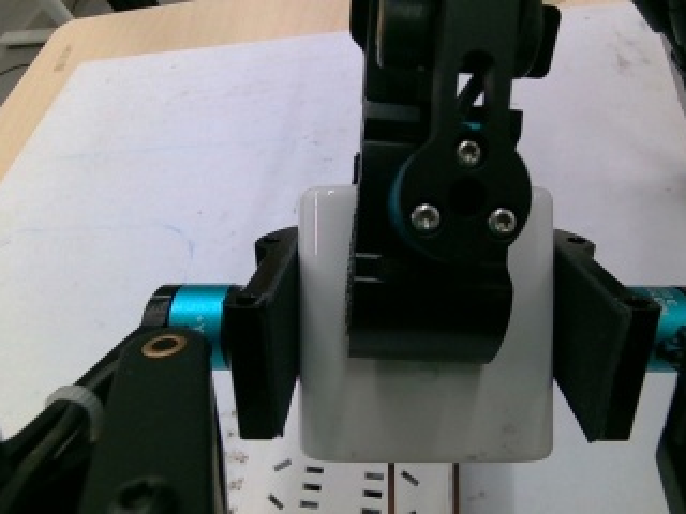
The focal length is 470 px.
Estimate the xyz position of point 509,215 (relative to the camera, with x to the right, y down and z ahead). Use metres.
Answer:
(0.026, -0.006, 0.070)

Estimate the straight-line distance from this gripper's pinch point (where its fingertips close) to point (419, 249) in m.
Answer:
0.043

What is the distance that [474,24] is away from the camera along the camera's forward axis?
0.071 m

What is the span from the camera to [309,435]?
0.305 ft

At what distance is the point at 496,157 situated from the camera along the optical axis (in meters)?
0.068

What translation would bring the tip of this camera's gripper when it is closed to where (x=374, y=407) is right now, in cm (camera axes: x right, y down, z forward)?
(-1.2, 2.2, -2.3)

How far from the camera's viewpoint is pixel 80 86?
0.440 meters

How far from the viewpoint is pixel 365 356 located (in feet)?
0.274

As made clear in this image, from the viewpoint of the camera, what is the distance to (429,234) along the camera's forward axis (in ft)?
0.229

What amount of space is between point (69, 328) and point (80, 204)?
0.340 feet

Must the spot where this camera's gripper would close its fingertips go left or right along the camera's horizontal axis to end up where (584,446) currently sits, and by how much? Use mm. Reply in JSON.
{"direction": "right", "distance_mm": 86}

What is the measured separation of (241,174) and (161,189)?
6.1 cm

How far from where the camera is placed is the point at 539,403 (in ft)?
0.282

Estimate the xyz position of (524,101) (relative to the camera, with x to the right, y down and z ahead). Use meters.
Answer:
(0.120, -0.103, 0.298)

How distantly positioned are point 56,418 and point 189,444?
0.080 feet

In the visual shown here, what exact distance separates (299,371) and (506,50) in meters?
0.069

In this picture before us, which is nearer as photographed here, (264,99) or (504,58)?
(504,58)

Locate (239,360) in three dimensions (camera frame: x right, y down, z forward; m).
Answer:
(-0.017, 0.017, 0.077)

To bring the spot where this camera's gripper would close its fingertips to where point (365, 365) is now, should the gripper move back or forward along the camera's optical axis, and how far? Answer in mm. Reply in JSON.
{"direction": "back", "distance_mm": 24}

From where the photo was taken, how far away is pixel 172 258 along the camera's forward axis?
308 millimetres

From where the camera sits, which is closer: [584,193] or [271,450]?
[271,450]

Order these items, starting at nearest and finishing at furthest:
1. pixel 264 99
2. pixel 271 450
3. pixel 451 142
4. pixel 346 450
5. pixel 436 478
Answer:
1. pixel 451 142
2. pixel 346 450
3. pixel 436 478
4. pixel 271 450
5. pixel 264 99

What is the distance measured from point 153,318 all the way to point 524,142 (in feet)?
0.850

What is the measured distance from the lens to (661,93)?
0.902 feet

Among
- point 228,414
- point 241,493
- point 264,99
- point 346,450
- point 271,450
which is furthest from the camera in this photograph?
point 264,99

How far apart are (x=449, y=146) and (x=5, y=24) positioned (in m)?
2.588

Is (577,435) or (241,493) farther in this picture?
(241,493)
